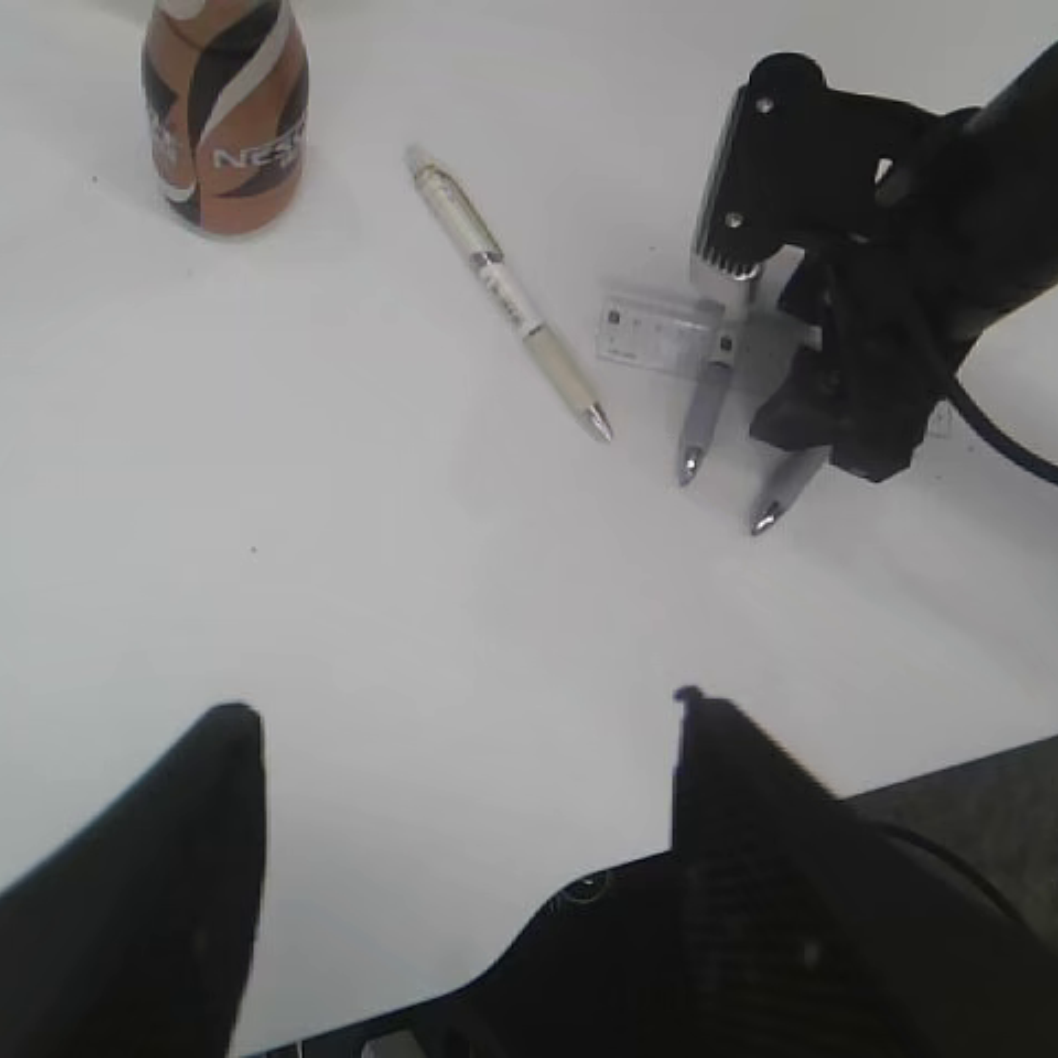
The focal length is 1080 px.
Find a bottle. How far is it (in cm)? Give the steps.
Location: (223, 60)
Edges: (148, 117), (305, 117)
Apparent span = 305 − 148 = 157 px
Actual span ≈ 5.3 cm
Depth = focal length × actual span / apparent span = 1080 × 5.3 / 157 = 36.5 cm
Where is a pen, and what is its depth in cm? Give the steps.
Location: (444, 197)
Edges: (412, 149), (611, 440)
Apparent span = √((611 − 412)² + (440 − 149)²) = 353 px
Actual span ≈ 15.1 cm
Depth = focal length × actual span / apparent span = 1080 × 15.1 / 353 = 46.2 cm
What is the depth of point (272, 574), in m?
0.413
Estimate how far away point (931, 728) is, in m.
0.452
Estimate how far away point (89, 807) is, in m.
0.382
